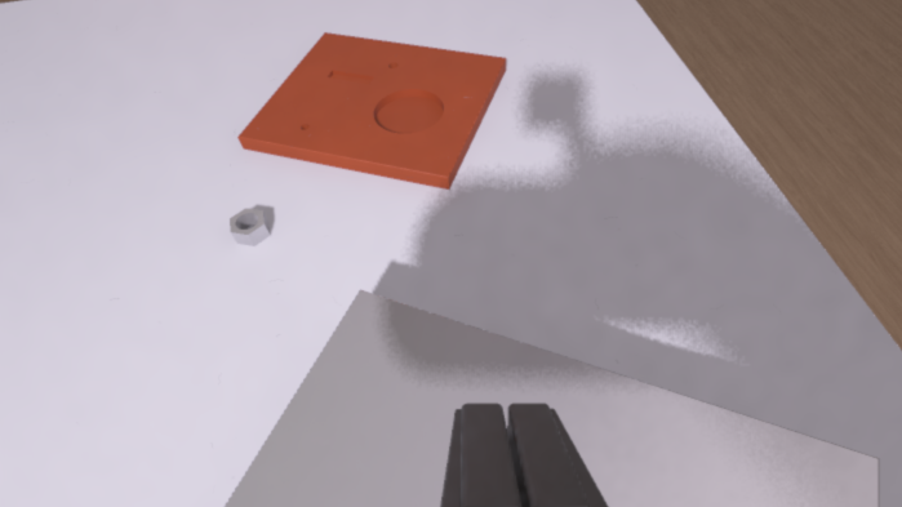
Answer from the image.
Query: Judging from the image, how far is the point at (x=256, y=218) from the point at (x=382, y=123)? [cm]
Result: 10.9
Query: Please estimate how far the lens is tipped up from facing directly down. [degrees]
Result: 40
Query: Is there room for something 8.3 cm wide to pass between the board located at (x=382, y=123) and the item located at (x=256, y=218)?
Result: no
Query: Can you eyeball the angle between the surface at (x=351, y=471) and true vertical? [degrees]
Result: 90
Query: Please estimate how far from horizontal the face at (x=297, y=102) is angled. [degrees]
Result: 0
